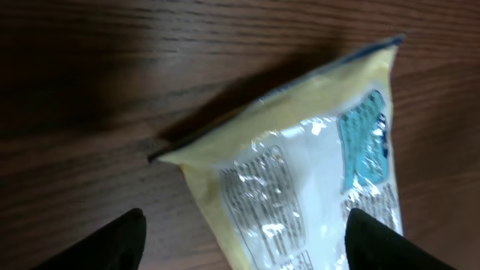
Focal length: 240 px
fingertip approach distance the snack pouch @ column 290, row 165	3.0 cm
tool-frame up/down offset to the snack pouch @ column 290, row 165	up 0.7 cm
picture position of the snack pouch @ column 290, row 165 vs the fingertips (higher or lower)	higher
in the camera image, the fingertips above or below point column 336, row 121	below
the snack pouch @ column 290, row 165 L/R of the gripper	right
